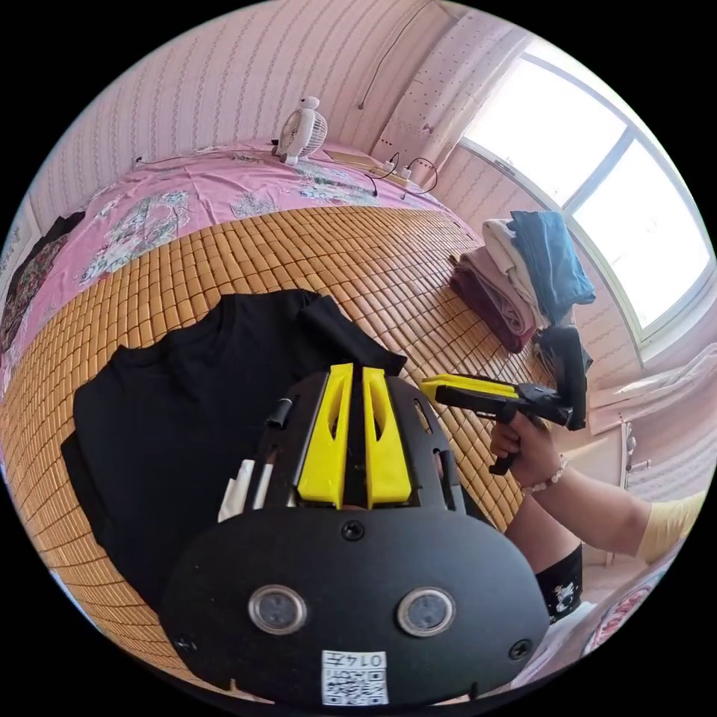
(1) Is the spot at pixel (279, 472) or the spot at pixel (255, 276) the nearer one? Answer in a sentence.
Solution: Of the spot at pixel (279, 472) and the spot at pixel (255, 276), nearest the camera position is the spot at pixel (279, 472).
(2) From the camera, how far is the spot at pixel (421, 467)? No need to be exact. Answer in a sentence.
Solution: By my estimate, the spot at pixel (421, 467) is 67 millimeters from the camera.
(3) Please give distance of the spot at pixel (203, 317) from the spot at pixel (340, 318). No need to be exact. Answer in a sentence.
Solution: Taking depth into account, the spot at pixel (203, 317) and the spot at pixel (340, 318) are 200 millimeters apart.
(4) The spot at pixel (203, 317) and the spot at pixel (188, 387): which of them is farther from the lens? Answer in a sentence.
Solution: Of the spot at pixel (203, 317) and the spot at pixel (188, 387), the camera is farther from the spot at pixel (203, 317).
